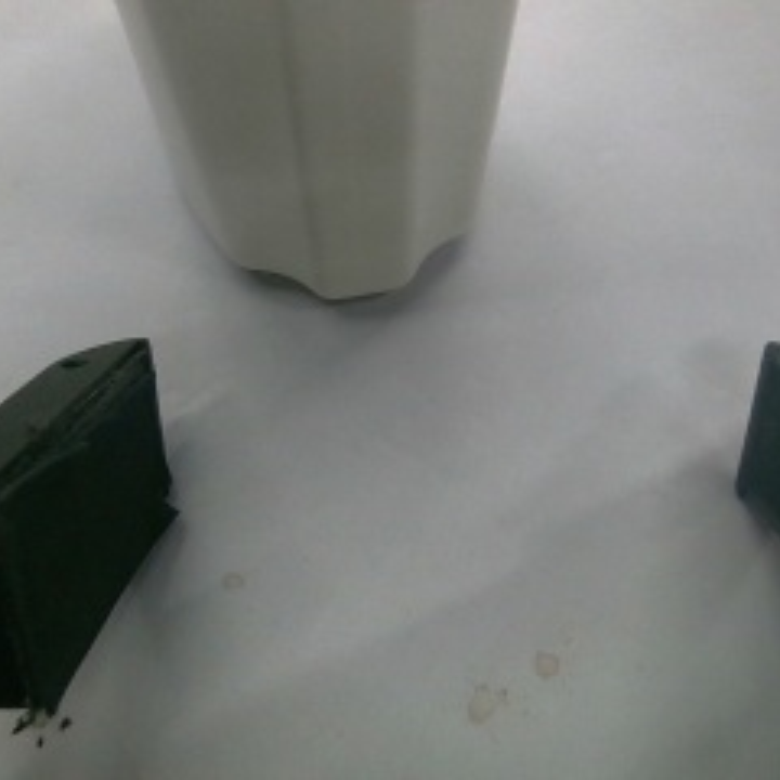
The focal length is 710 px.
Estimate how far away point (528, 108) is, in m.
0.14
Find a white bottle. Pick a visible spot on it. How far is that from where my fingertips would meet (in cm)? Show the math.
Where the fingertips would meet: at (472, 402), depth ~ 11.2 cm
White bottle: at (326, 99), depth ~ 7.7 cm
Forward = object depth - fingertip depth = 7.7 - 11.2 = -3.5 cm
Right of the fingertips ~ -1.9 cm
Down from the fingertips ~ -3.4 cm
Total distance = sqrt(forward**2 + right**2 + down**2) = sqrt((-3.5)**2 + (-1.9)**2 + (-3.4)**2) = 5.2 cm
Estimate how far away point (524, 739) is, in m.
0.09
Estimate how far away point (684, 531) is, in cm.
10.0
